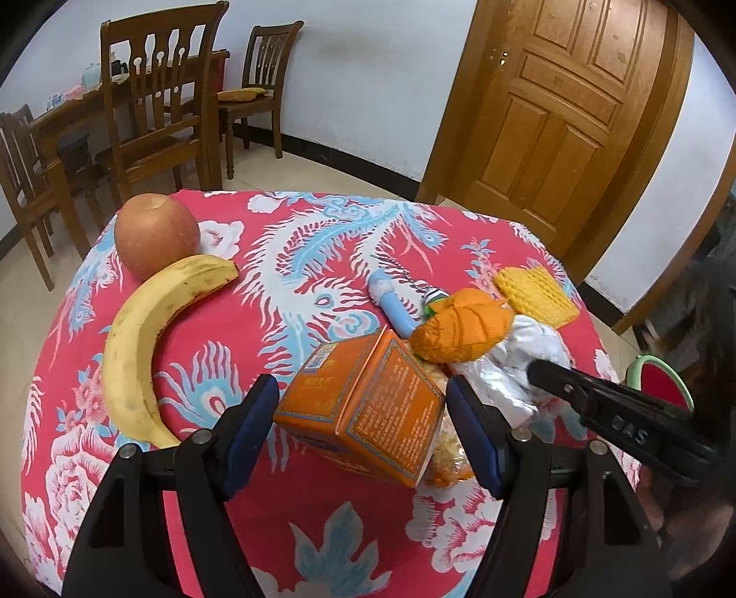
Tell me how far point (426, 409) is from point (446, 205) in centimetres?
156.6

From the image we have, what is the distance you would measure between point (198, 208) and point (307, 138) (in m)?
1.559

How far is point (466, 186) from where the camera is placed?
1.451 metres

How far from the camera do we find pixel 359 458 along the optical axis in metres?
0.084

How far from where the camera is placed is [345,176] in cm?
153.2

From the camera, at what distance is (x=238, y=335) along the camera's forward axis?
0.578 feet

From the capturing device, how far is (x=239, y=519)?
0.338 feet

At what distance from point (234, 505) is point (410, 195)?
1515mm

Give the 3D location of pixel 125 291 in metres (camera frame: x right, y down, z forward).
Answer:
(-0.203, -0.008, 0.174)

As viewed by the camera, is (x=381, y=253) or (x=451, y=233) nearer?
(x=381, y=253)

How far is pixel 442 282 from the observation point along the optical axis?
9.82 inches

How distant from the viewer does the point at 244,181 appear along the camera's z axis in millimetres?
1351

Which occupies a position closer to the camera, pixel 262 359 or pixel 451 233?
pixel 262 359

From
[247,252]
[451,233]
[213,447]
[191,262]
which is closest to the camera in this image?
[213,447]

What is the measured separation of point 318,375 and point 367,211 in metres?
0.237

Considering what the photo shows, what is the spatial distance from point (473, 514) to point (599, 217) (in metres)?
1.469

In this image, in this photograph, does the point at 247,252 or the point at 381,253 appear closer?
the point at 247,252

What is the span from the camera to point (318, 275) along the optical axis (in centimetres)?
22.5

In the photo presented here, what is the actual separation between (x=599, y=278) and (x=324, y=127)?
170.0 centimetres

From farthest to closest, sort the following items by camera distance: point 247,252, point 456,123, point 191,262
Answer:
1. point 456,123
2. point 247,252
3. point 191,262

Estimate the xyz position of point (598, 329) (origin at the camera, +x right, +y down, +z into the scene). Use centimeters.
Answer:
(119.5, 14.7, 111.1)

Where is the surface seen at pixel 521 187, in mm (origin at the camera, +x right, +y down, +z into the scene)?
(815, -598, 1272)

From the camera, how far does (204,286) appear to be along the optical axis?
0.566ft
